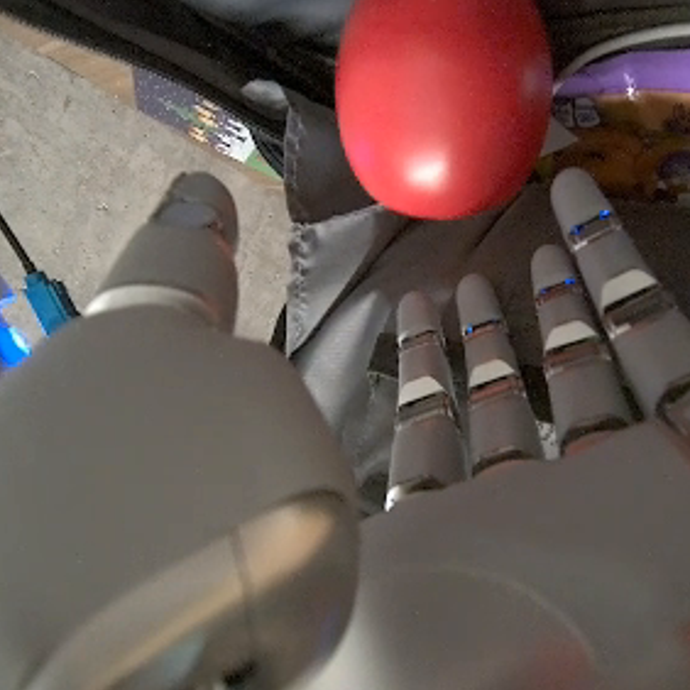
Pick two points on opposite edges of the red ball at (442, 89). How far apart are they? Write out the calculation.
Actual span ~ 6.9 cm
Edge pixels: (336, 98), (551, 81)
Apparent span = sqrt((551 - 336)**2 + (98 - 81)**2) = 216 px
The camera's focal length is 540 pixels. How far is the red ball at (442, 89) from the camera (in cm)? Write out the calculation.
Depth = focal length * actual span / apparent span = 540 * 6.9 / 216 = 17.2 cm
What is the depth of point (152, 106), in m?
0.53
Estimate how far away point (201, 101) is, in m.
0.46
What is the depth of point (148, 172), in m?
0.79
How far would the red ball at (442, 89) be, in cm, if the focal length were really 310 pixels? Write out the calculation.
Depth = focal length * actual span / apparent span = 310 * 6.9 / 216 = 9.9 cm
